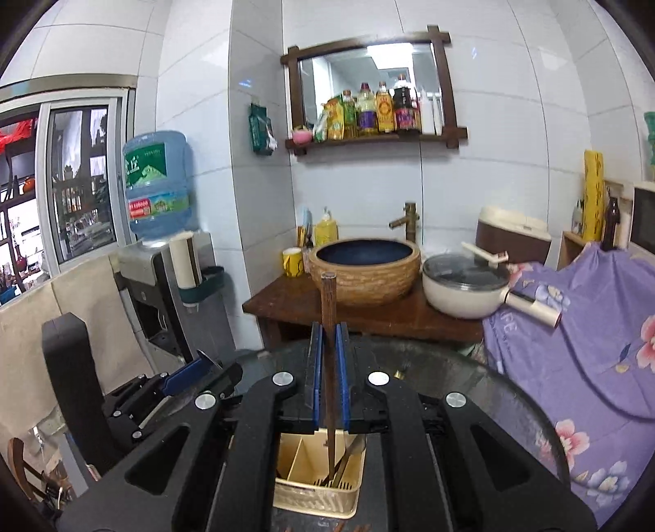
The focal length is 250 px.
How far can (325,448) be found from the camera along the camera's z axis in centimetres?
22.9

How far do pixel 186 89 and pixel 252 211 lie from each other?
0.630 m

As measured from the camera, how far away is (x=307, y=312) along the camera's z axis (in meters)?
0.785

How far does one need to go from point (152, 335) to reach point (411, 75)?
1.585 m

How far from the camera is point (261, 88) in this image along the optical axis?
840 mm

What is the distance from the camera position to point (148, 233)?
74.1 centimetres

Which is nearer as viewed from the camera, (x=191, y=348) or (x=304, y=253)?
(x=191, y=348)

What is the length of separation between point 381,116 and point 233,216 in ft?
2.205

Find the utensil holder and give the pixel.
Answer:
(315, 506)

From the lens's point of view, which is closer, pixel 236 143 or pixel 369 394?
pixel 369 394

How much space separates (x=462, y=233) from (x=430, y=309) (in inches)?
16.93

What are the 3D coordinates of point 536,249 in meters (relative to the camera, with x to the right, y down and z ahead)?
(0.713, -0.049, 0.636)

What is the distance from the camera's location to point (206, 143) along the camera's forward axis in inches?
30.56

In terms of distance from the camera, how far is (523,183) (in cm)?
77.2

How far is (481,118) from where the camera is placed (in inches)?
29.70

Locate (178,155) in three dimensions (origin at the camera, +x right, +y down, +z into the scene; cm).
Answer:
(-53.5, -39.0, 73.2)

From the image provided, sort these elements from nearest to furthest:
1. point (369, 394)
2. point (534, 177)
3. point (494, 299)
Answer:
point (369, 394), point (494, 299), point (534, 177)

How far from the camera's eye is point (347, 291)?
73.5 centimetres
